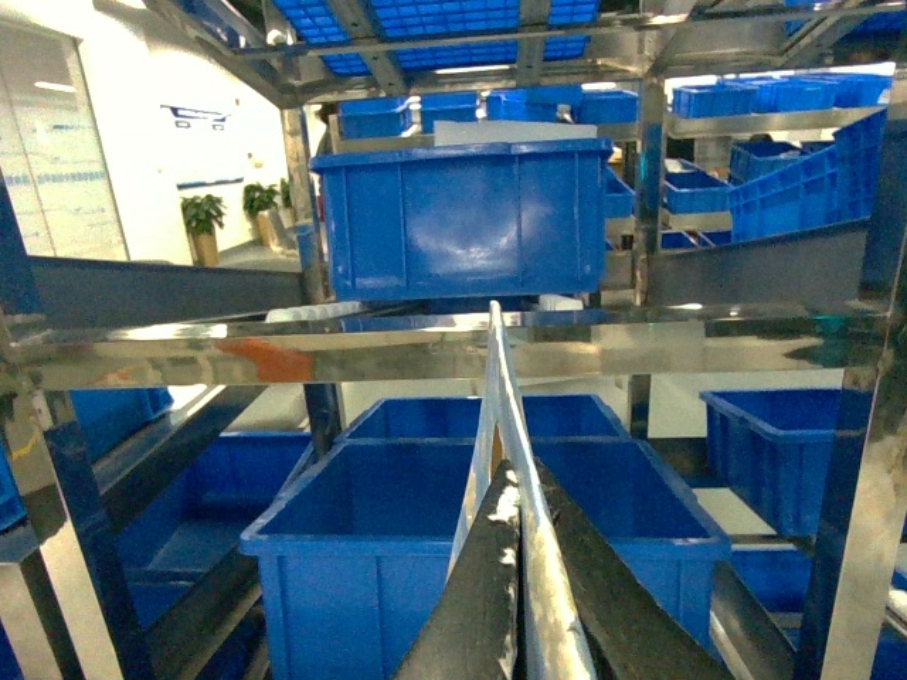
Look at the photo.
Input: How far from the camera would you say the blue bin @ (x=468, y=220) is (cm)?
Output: 66.6cm.
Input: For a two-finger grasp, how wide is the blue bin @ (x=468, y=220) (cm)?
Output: 17.0cm.
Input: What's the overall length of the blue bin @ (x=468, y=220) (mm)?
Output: 325mm.
